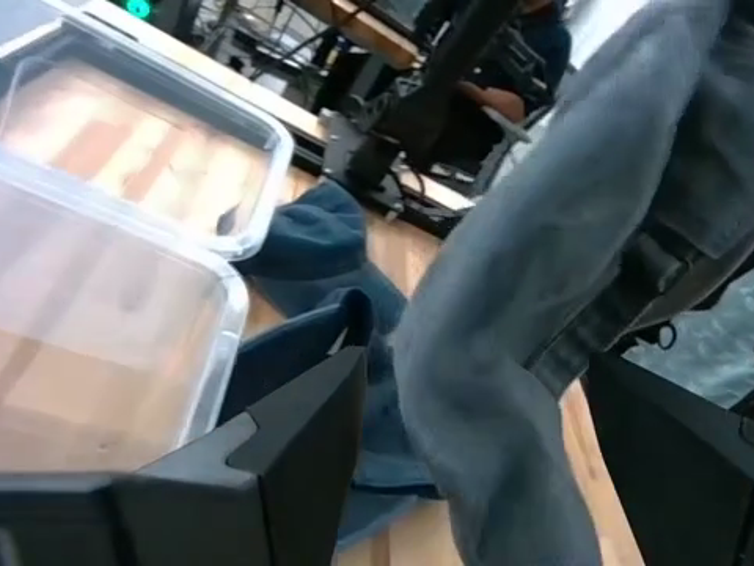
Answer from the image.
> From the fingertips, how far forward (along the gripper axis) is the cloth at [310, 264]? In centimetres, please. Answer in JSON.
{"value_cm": 37.6}
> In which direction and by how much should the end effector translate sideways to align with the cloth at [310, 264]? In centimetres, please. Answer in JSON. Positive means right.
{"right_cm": -13.9}
